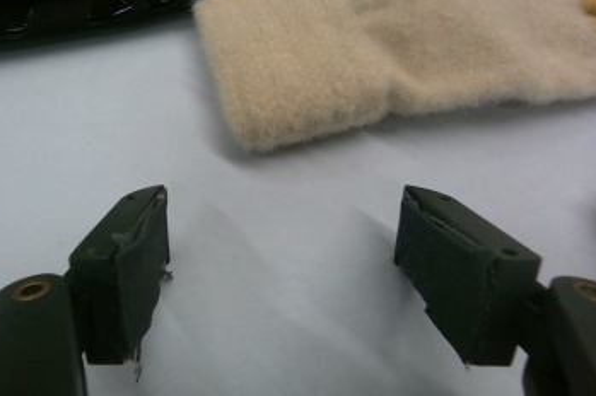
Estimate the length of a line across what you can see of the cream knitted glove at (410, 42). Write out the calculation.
Real span: about 13.4 cm
Edges: (213, 75), (586, 14)
Span in pixels = sqrt((586 - 213)^2 + (75 - 14)^2) = 378 px
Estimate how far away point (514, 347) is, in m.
0.064
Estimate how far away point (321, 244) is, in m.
0.107
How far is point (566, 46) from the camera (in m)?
0.126
